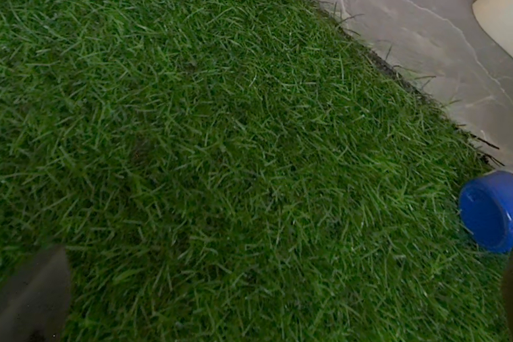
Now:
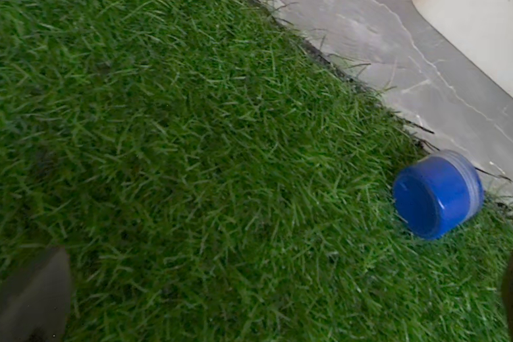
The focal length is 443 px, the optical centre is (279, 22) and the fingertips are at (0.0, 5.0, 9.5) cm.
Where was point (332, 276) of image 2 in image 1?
[399, 278]
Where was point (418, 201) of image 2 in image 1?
[485, 213]
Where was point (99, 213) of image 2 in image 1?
[188, 198]
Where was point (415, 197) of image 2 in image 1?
[481, 209]
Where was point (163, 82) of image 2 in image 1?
[242, 83]
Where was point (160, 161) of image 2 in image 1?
[241, 155]
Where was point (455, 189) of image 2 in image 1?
out of view
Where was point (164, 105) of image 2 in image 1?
[244, 104]
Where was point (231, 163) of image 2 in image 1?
[304, 162]
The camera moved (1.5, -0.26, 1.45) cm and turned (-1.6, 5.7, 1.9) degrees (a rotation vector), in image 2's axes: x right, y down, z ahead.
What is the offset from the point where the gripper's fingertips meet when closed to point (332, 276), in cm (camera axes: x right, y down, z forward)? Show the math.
Same point in image 1: (399, 278)
Lens distortion: small
Corrected for the turn = (399, 278) rotated by (1.6, -5.7, -1.9) degrees = (359, 253)
Shift in x = 359 - 332 = 27 px
Pixels from centre = 359 - 279 = 80 px
Depth = (focal length × move right - pixels from centre × move ahead) / shift = (443 × 1.5 - 80 × 1.45) / 27 = (664.5 - 116) / 27 = 548.5 / 27 = 20.3 cm
Right of the camera ≈ 2.4 cm
Down from the camera ≈ 10.9 cm
From the fingertips = (right, down, depth) - fingertips = (2.4, 10.9, 20.3) - (0.0, 5.0, 9.5) = (2.4, 5.9, 10.8) cm
Between the fingers? no
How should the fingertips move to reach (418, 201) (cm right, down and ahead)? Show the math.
Same point in image 1: (485, 213)
Lens distortion: small
Corrected for the turn = (485, 213) rotated by (1.6, -5.7, -1.9) degrees = (437, 185)
Shift in x = 437 - 418 = 19 px
Pixels from centre = 437 - 279 = 158 px
Depth = (focal length × move right - pixels from centre × move ahead) / shift = (443 × 1.5 - 158 × 1.45) / 19 = (664.5 - 229.1) / 19 = 435.4 / 19 = 22.9 cm
Right of the camera ≈ 7.2 cm
Down from the camera ≈ 8.7 cm
From the fingertips = (right, down, depth) - fingertips = (7.2, 8.7, 22.9) - (0.0, 5.0, 9.5) = (7.2, 3.7, 13.4) cm
Between the fingers? no
